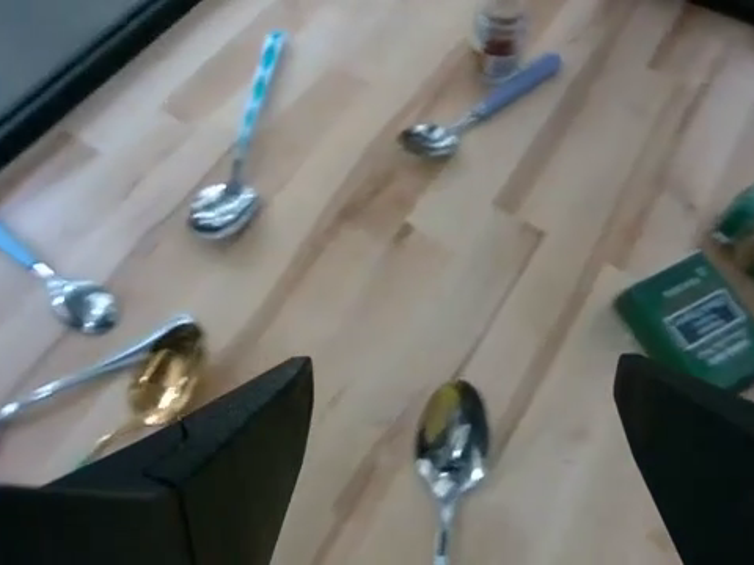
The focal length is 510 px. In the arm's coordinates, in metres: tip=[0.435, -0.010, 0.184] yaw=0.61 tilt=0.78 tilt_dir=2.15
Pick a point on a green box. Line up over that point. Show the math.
Green box: pixel (696, 330)
Where the gripper would land: (433, 463)
Error right in the picture ≈ 0.151 m
Error up in the picture ≈ 0.070 m
Picture right, in the arm's axes = (cos(yaw), sin(yaw)) = (cos(0.61), sin(0.61)) = (0.820, 0.573)
Picture up, in the arm's axes = (-sin(yaw), cos(yaw)) = (-0.573, 0.820)
Move = error right × picture right + error up × picture up = 0.151 × (0.820, 0.573) + 0.070 × (-0.573, 0.820) = (0.084, 0.144) m
Target = tip + move = (0.435, -0.010) + (0.084, 0.144) = (0.519, 0.134) m
Distance to move = √(0.084² + 0.144²) = 0.167 m
Lined up to begin with (within 0.02 m)? 0.167 ≥ 0.02, so no
